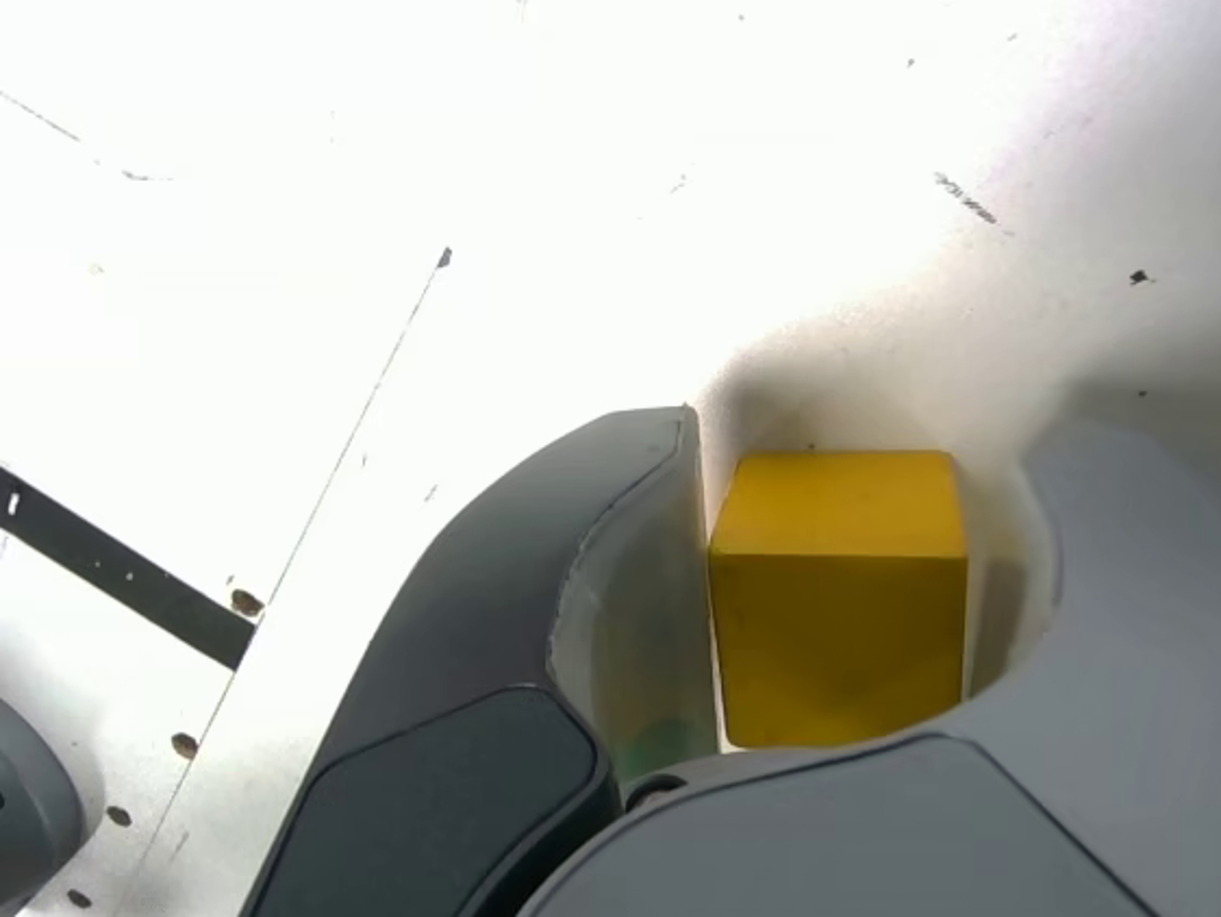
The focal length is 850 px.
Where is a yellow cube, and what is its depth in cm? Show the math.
Position in the image: (837, 548)
Edge pixels: (712, 602), (964, 594)
Apparent size = √((964 − 712)² + (602 − 594)²) = 252 px
Actual size ≈ 3.7 cm
Distance = focal length × actual size ÷ apparent size = 850 × 3.7 ÷ 252 = 12.5 cm
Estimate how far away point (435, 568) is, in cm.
9.1
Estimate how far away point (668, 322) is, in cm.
16.0
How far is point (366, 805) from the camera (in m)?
0.067
